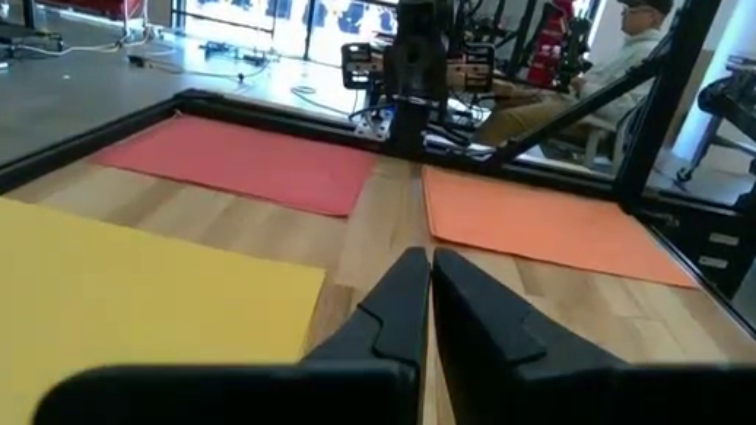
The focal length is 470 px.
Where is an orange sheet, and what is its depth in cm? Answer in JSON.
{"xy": [548, 225], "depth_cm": 60.0}
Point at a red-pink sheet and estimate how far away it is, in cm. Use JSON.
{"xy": [307, 174], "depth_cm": 61.0}
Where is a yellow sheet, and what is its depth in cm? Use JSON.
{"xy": [60, 294], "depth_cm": 32.7}
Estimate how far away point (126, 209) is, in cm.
45.5
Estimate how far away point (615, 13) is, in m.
3.600
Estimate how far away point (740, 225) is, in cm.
78.1
